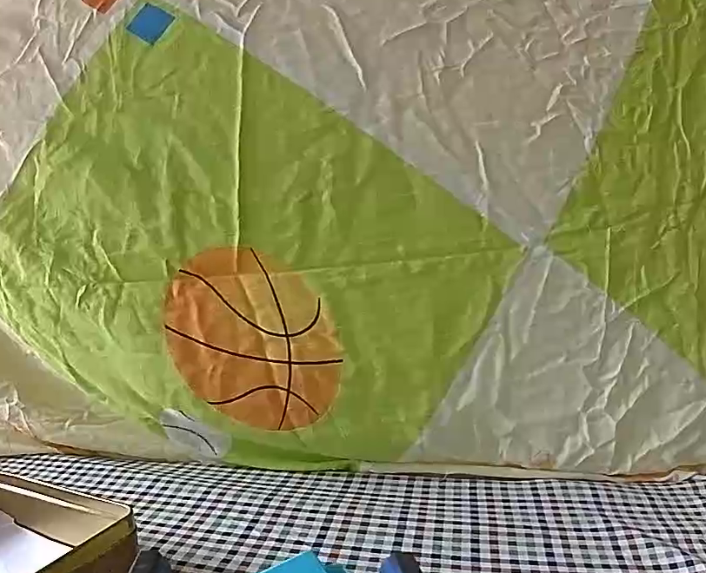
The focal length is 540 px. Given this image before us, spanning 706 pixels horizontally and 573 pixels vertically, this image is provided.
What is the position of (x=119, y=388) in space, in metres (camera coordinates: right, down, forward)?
(-0.217, 0.090, 0.459)

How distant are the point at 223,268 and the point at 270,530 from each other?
0.708 ft

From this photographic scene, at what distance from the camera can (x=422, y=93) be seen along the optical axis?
43.3cm

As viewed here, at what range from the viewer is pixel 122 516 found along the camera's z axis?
0.275 meters

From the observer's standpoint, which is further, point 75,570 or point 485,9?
point 485,9

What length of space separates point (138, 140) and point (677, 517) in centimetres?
55.7

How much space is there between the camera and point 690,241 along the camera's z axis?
42.3cm

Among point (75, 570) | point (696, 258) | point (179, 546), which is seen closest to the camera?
point (75, 570)

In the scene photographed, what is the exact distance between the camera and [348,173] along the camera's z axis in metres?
0.435

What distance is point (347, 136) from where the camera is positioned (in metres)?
0.435

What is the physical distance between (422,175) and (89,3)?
14.42 inches

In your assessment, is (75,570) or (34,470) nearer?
(75,570)

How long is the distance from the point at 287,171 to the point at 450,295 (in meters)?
0.166

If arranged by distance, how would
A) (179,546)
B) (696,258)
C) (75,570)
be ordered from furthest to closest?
(696,258) → (179,546) → (75,570)

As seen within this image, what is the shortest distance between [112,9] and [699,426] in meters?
0.676

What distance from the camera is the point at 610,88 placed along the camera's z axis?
427 millimetres

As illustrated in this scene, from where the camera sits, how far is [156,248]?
441 mm

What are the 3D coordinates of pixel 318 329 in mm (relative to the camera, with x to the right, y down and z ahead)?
(-28, 35, 437)

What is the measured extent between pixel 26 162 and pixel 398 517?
1.526ft

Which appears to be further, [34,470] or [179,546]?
[34,470]

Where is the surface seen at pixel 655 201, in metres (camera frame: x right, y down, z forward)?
(0.270, -0.092, 0.425)

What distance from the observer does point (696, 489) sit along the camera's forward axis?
395 millimetres

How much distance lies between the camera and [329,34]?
43.5 cm
